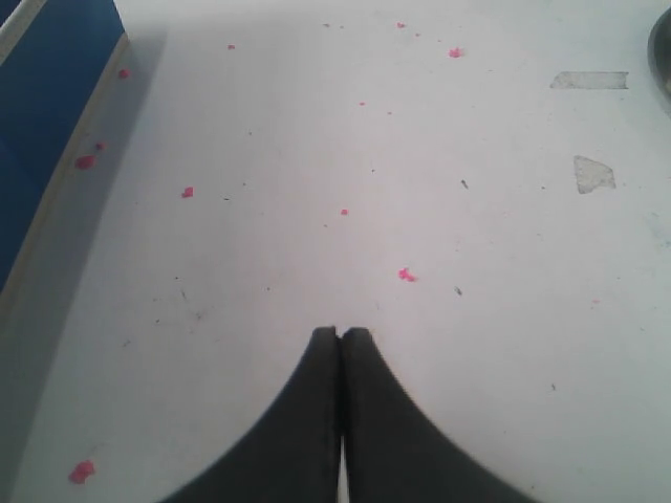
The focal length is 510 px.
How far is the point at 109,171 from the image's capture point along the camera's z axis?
0.317 metres

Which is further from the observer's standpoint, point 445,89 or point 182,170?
point 445,89

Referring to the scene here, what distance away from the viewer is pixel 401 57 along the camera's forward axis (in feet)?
1.260

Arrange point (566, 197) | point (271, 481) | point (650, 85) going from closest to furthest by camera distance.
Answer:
point (271, 481), point (566, 197), point (650, 85)

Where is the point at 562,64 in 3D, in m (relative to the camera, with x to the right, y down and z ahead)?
(0.161, -0.115, 0.366)

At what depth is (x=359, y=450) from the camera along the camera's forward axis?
0.071m

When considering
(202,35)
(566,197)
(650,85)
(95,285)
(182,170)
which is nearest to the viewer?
(95,285)

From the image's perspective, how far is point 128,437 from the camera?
20.8cm

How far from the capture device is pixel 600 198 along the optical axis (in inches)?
11.08

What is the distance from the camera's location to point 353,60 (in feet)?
1.262

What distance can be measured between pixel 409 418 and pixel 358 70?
1.082ft

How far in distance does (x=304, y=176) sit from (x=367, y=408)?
0.232m

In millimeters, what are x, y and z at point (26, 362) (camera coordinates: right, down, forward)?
(-137, 60, 233)

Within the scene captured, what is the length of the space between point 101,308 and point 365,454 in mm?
215

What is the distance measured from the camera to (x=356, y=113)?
0.342 metres

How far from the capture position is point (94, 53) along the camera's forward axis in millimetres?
363

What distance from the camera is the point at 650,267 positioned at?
0.251 m

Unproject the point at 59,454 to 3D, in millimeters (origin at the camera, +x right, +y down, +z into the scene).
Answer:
(-108, 89, 205)

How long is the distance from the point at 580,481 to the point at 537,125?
0.210m

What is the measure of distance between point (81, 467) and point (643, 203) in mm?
293

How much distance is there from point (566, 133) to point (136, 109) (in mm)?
282

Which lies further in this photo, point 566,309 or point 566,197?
point 566,197

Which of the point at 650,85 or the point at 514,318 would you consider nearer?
the point at 514,318
